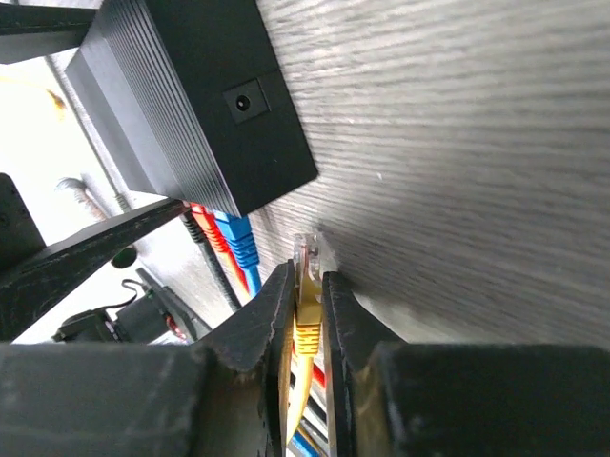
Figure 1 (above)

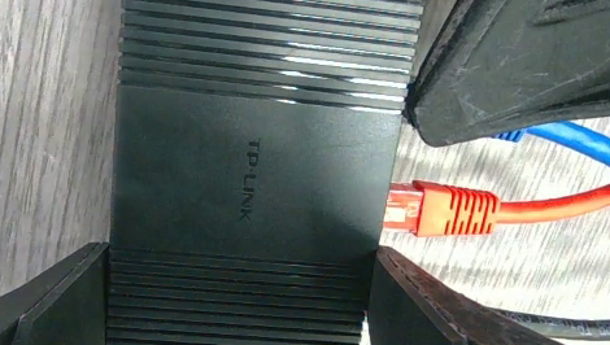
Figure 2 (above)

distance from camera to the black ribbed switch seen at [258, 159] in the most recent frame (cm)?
12.8 cm
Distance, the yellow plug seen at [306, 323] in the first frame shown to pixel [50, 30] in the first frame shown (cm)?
14.0 cm
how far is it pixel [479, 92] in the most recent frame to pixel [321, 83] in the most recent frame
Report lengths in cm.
3.4 cm
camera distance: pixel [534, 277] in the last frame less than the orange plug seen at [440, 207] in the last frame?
No
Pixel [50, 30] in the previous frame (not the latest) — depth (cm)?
15.1 cm
